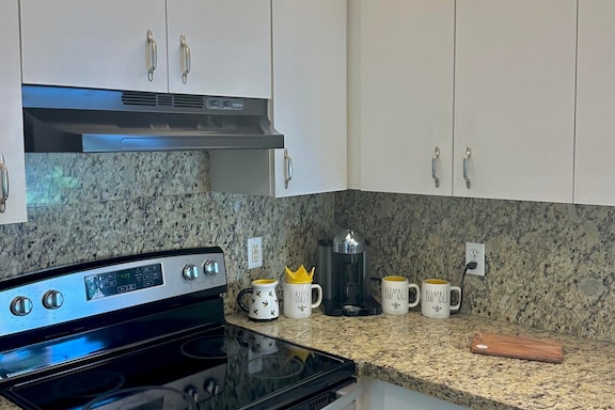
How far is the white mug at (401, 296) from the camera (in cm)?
232.0
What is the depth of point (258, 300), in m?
2.250
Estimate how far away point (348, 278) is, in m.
2.371
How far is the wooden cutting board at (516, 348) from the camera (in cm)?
189.0
